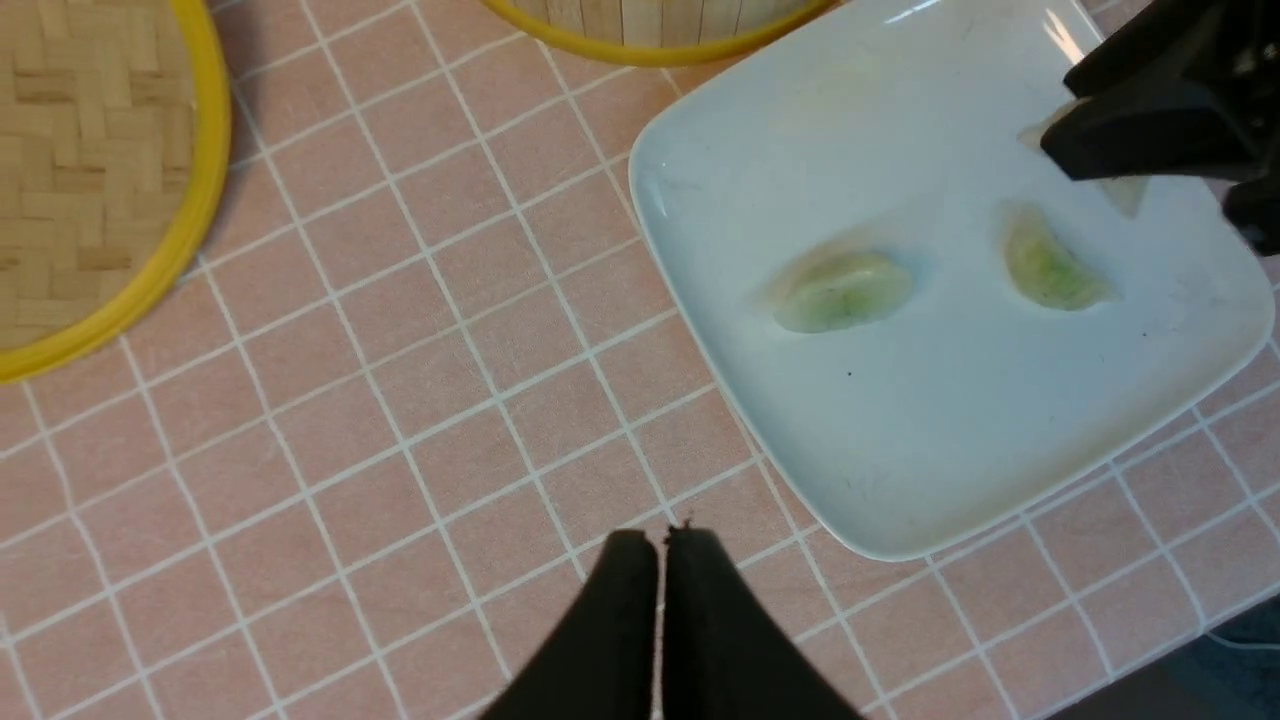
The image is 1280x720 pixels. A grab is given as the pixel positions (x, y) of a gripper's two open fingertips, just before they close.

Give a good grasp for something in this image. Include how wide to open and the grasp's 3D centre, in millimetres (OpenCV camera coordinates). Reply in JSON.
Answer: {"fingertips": [[1019, 316], [1081, 255]], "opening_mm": 42, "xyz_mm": [188, -39, 419]}

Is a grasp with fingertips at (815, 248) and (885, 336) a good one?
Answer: Yes

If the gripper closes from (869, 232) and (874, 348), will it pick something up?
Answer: Yes

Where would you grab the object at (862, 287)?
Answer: [[824, 221], [871, 363]]

